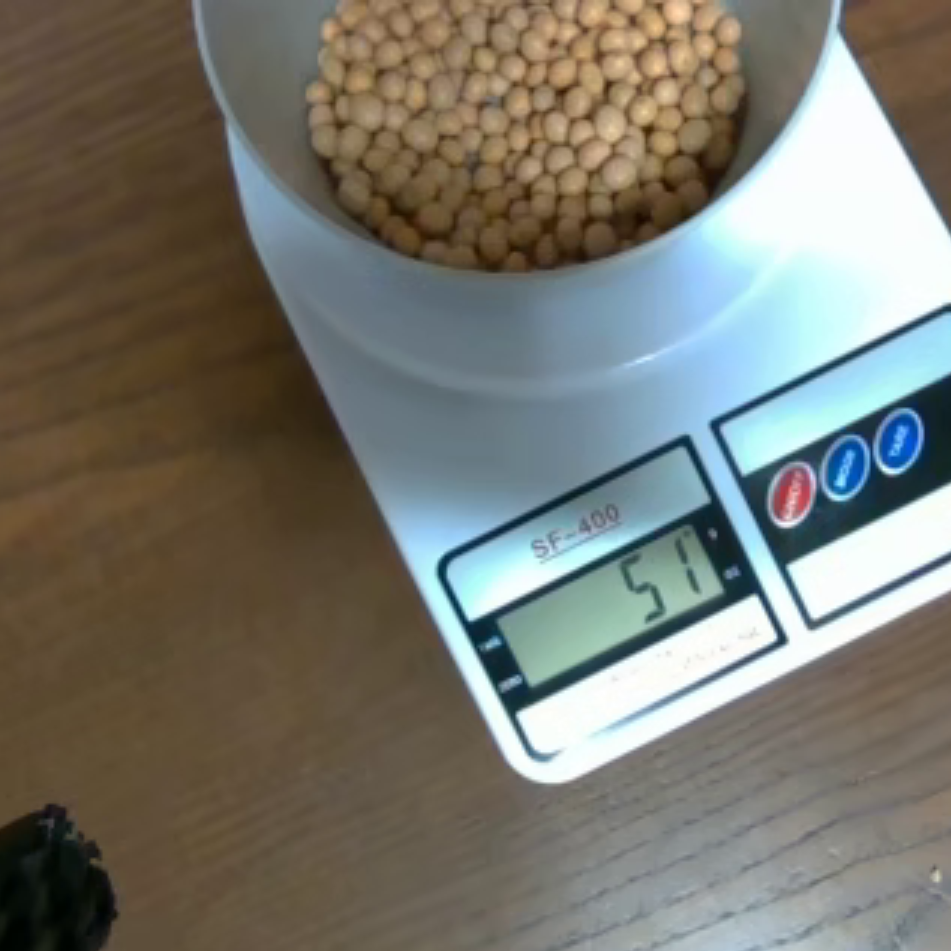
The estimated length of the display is 5 cm.
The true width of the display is 2 cm.
